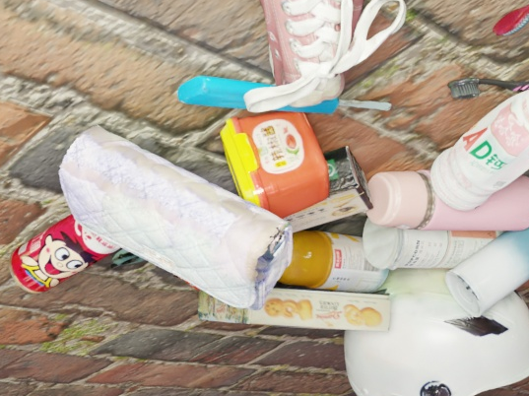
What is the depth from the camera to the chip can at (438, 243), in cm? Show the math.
Opposite edges: (364, 226), (495, 238)
Physical span parallel to the image plane ≈ 15.9 cm
Apparent span = √((495 - 364)² + (238 - 226)²) = 132 px
Focal length ≈ 900 px
Depth = focal length · physical span / apparent span = 900 · 15.9 / 132 = 108.4 cm
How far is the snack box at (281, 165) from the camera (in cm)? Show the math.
Opposite edges: (228, 165), (327, 165)
Physical span parallel to the image plane ≈ 8.9 cm
Apparent span = 327 - 228 = 99 px
Depth = focal length · physical span / apparent span = 900 · 8.9 / 99 = 80.9 cm
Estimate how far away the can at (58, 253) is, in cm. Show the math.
Opposite edges: (16, 281), (97, 235)
Physical span parallel to the image plane ≈ 9.2 cm
Apparent span = √((97 - 16)² + (281 - 235)²) = 93 px
Depth = focal length · physical span / apparent span = 900 · 9.2 / 93 = 89.0 cm
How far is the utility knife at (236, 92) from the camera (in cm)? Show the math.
Opposite edges: (178, 88), (390, 107)
Physical span parallel to the image plane ≈ 18.3 cm
Apparent span = √((390 - 178)² + (107 - 88)²) = 213 px
Depth = focal length · physical span / apparent span = 900 · 18.3 / 213 = 77.3 cm
